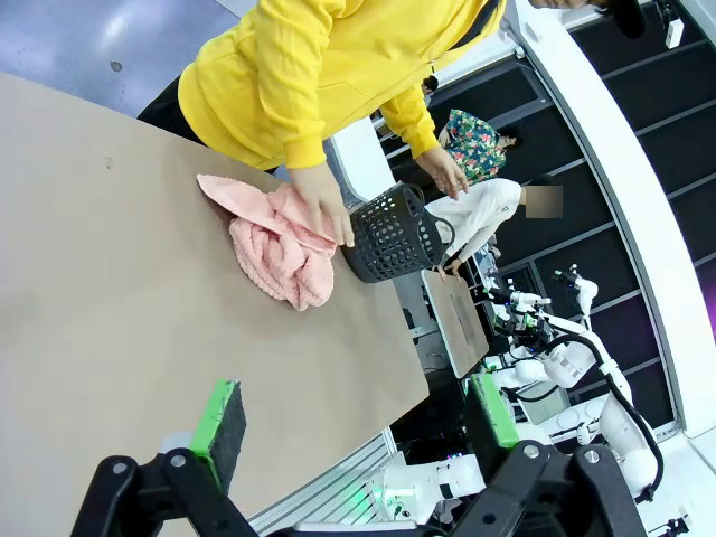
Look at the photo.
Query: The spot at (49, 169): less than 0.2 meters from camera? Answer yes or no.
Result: No.
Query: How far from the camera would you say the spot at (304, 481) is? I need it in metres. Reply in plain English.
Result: I'd estimate 0.57 meters.
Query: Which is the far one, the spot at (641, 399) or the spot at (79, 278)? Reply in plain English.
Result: That's the spot at (641, 399).
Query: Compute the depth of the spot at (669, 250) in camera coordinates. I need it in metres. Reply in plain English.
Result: It's 3.55 meters away.
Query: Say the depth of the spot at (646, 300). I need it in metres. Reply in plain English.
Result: 3.82 meters, roughly.
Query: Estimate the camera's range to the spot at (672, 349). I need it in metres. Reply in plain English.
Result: Around 3.48 meters.
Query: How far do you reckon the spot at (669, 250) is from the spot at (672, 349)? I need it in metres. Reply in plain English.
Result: They're about 1.11 meters apart.
